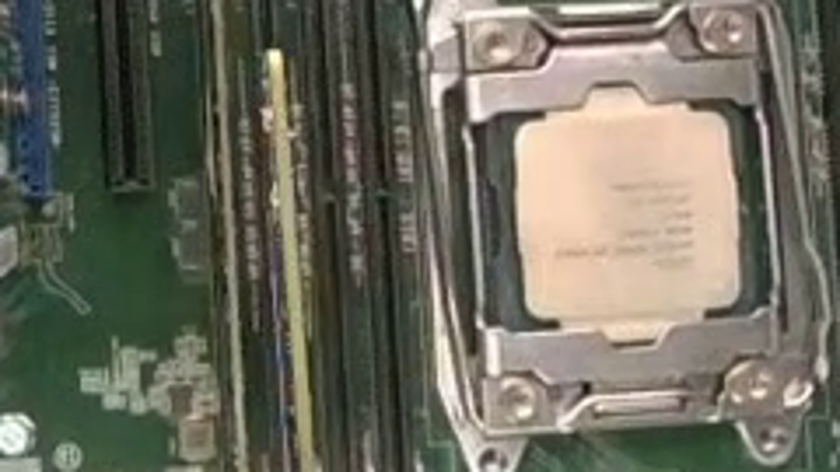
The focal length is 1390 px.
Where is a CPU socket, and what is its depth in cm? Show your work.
Location: (624, 267)
Endpoints: (604, 4), (636, 426)
Apparent span = sqrt((636 - 604)^2 + (426 - 4)^2) = 423 px
Real span ≈ 8.3 cm
Distance = focal length * real span / apparent span = 1390 * 8.3 / 423 = 27.3 cm
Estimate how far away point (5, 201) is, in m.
0.23
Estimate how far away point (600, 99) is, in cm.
27.2
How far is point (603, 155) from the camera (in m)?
0.27
